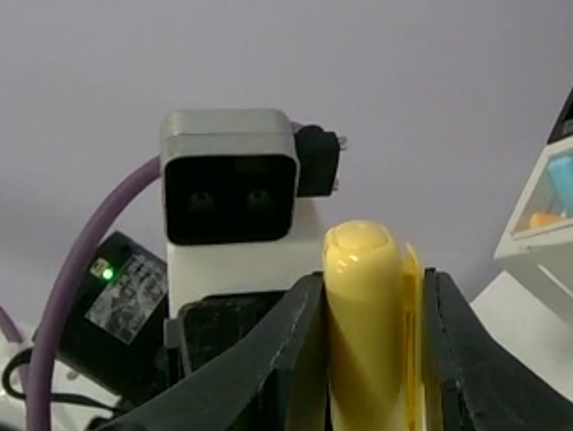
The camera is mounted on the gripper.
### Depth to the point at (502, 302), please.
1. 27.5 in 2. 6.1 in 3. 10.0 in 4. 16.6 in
1

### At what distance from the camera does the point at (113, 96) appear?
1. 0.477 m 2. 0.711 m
2

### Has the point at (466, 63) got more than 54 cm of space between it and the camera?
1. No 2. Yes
2

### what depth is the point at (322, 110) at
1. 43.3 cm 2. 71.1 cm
2

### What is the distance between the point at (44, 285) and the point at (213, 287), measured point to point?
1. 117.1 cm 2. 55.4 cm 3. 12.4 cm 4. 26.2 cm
2

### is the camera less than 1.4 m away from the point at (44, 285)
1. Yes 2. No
1

